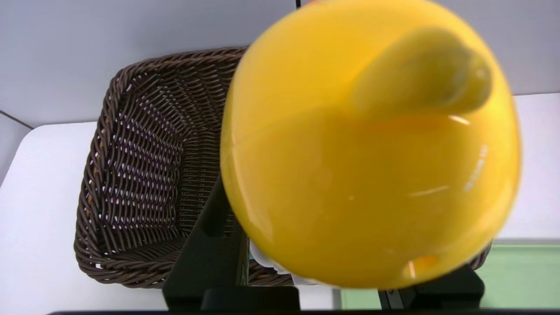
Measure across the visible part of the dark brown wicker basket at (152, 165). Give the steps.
Actual size ≈ 20.3 cm
Opposite edges: (127, 286), (176, 54)
Size in pixels = √((176 - 127)² + (286 - 54)²) = 237 px
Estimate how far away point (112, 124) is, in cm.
25.1
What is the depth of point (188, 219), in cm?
30.1
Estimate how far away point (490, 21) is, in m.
0.236
